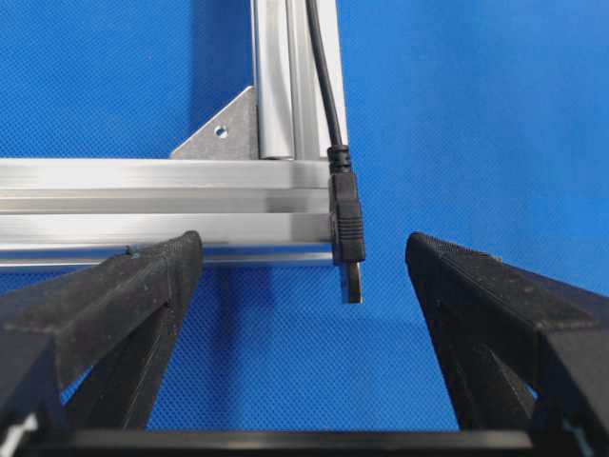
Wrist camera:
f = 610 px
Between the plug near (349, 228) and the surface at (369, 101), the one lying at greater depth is the surface at (369, 101).
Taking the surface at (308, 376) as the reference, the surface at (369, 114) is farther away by 4cm.
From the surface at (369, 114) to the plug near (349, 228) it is 8cm.
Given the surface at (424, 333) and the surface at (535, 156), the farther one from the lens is the surface at (535, 156).
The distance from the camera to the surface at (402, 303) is 22cm.
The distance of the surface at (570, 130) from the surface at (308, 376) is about 15cm.
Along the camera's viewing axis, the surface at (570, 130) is 25cm out.
